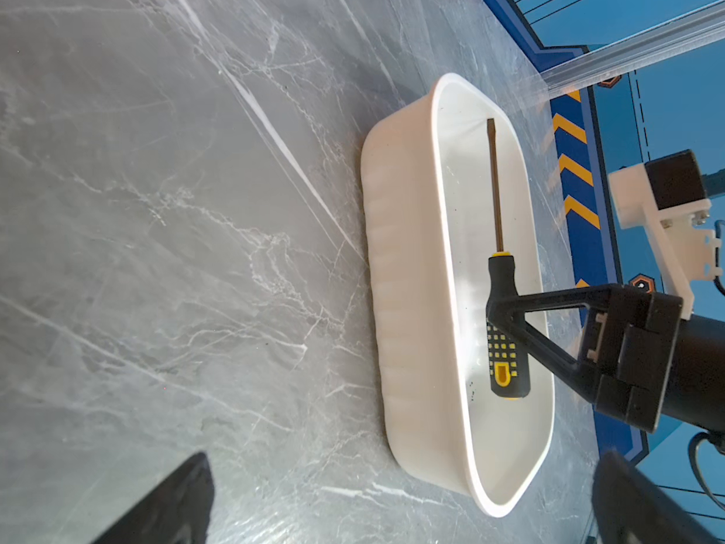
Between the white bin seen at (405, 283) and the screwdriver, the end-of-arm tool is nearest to the white bin.
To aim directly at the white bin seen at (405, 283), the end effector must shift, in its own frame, down.
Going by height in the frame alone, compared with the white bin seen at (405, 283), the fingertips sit lower.
